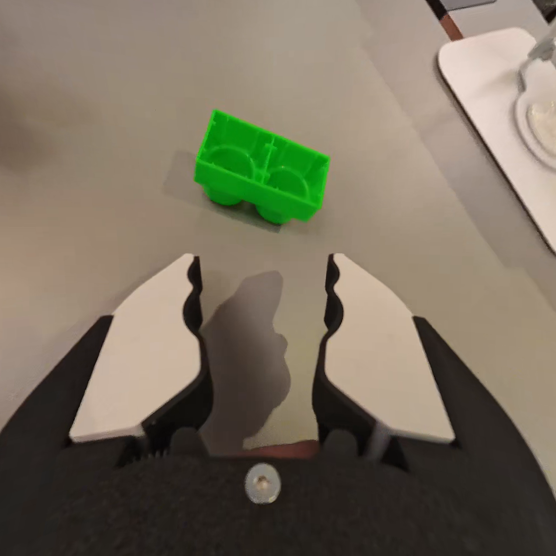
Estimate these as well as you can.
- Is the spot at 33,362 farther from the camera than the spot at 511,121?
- nope
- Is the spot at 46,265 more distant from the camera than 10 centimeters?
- yep
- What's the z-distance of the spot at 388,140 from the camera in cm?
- 23.1 centimeters
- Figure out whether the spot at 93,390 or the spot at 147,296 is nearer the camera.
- the spot at 93,390
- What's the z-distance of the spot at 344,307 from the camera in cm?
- 9.4 centimeters
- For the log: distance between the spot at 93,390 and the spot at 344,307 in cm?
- 7.1 centimeters
